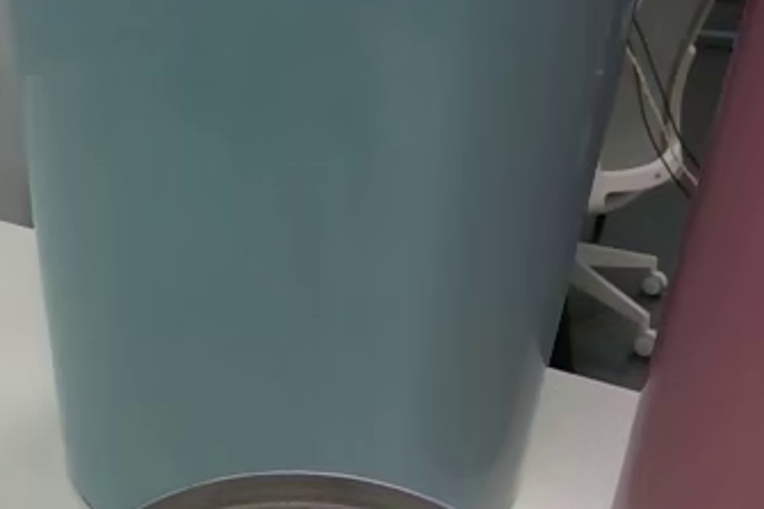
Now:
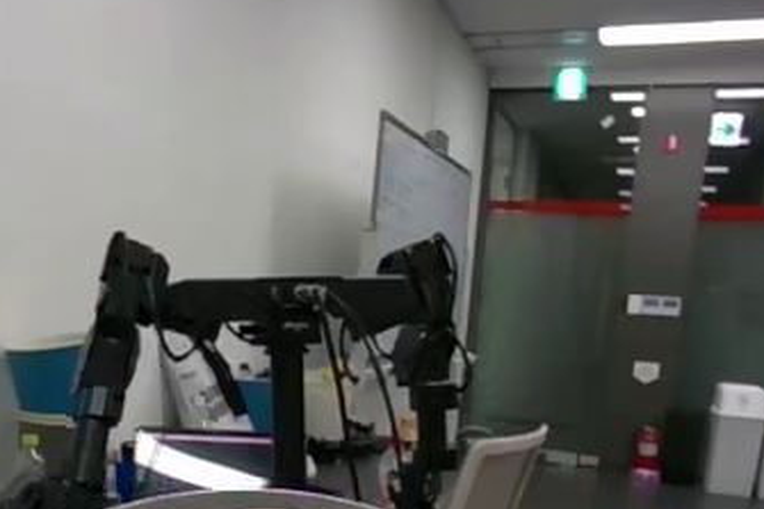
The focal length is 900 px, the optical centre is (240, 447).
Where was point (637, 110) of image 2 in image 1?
out of view
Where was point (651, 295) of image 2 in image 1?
out of view
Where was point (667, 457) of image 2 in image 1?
out of view
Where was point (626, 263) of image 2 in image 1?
out of view
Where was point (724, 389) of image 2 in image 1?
out of view
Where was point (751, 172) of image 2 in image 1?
out of view
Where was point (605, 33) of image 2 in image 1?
out of view
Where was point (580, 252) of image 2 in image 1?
out of view
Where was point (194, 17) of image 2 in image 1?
out of view
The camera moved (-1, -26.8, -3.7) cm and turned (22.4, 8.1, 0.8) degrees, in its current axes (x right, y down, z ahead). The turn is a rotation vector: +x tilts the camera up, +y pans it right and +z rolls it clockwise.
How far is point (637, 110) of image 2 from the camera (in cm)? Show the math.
Match in image 1: out of view, so can't triangulate
Depth by eye ≈ 609.5 cm
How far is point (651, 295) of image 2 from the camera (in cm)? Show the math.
Match in image 1: out of view, so can't triangulate
Depth by eye ≈ 608.7 cm
